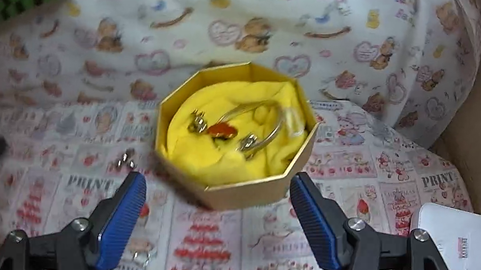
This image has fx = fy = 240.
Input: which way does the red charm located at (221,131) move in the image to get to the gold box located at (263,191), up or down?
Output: Down
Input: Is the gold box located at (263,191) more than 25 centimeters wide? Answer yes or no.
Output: No
